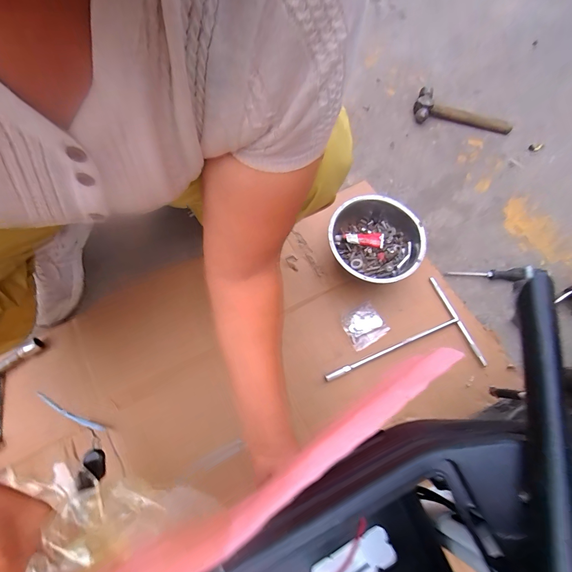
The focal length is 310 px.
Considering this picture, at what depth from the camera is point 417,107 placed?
802 millimetres

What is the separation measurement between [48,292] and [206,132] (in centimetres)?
52.6

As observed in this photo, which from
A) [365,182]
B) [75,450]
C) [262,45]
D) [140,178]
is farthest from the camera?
[365,182]

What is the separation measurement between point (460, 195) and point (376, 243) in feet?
0.956

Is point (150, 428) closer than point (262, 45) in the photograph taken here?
No

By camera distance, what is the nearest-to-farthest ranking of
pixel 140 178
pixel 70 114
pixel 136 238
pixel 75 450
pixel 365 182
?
pixel 70 114, pixel 140 178, pixel 75 450, pixel 136 238, pixel 365 182

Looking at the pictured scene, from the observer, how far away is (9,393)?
543 mm

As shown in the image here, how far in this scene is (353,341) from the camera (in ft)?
1.953

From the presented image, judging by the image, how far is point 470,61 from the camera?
90.0 cm

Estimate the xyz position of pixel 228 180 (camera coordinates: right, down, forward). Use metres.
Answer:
(-0.048, -0.088, 0.257)

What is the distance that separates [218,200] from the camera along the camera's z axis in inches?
11.00

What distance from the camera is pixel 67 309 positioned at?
23.17 inches

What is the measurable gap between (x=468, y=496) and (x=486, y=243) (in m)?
0.615

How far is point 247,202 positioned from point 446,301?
51.8 centimetres

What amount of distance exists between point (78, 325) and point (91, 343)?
0.045 metres

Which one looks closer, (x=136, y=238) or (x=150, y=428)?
(x=150, y=428)

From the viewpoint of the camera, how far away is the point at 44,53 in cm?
16.6

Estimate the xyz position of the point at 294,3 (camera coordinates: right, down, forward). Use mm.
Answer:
(4, -143, 156)

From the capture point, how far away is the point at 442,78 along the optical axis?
0.899m

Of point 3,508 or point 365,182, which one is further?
point 365,182

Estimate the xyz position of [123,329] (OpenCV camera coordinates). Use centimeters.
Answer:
(-32.5, 8.7, 62.0)

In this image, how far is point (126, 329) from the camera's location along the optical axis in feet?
2.036

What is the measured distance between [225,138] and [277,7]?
0.078m
